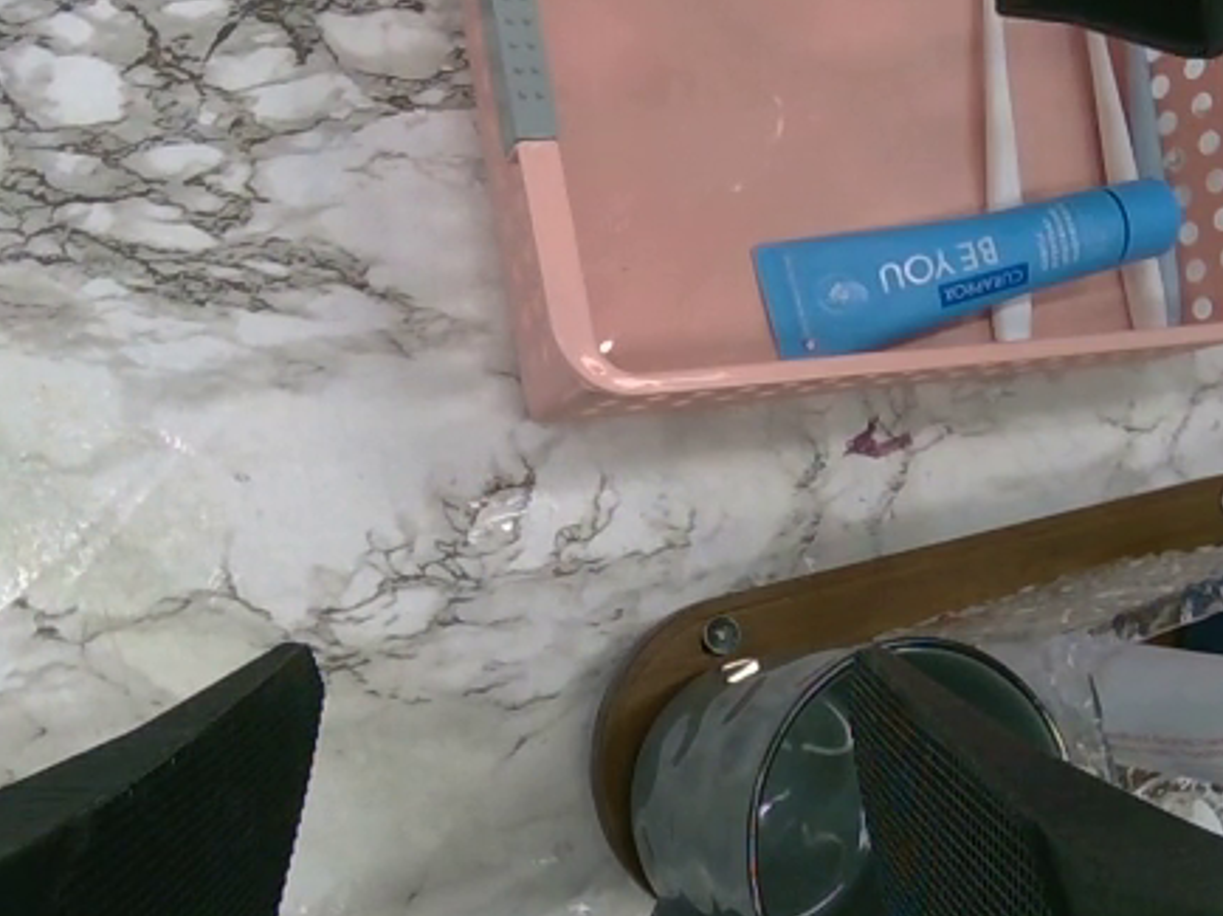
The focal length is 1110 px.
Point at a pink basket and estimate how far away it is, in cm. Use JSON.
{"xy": [725, 32], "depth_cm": 38.3}
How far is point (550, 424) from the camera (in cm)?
34.9
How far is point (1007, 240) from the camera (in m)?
0.37
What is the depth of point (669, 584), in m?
0.36
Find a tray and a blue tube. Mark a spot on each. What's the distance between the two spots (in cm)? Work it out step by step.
Tray: at (852, 604), depth ≈ 34.9 cm
Blue tube: at (863, 291), depth ≈ 37.2 cm
Gap in the image plane ≈ 10.4 cm
Depth gap = 37.2 - 34.9 = 2.3 cm
Straight-line distance = √(gap in the image plane² + depth gap²) = √(10.4² + 2.3²) = 10.7 cm
